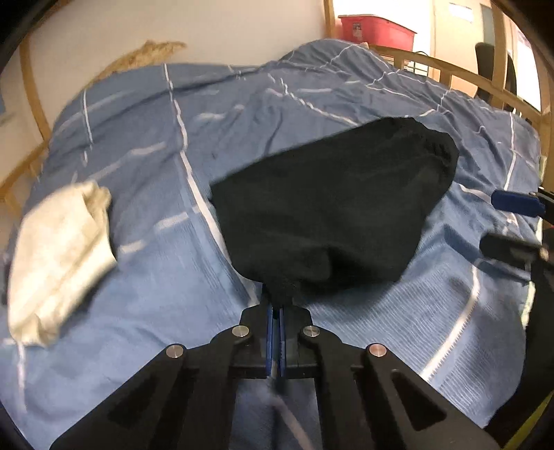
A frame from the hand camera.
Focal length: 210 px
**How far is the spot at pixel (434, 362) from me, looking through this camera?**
It's about 82 mm away.

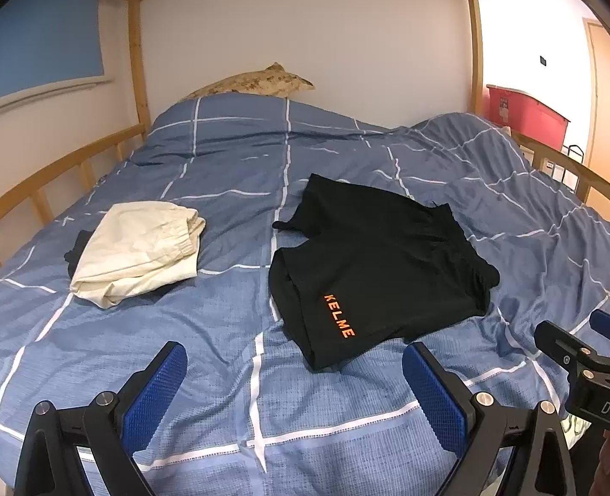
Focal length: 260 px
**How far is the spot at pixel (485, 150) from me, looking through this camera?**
It's about 816 mm away.

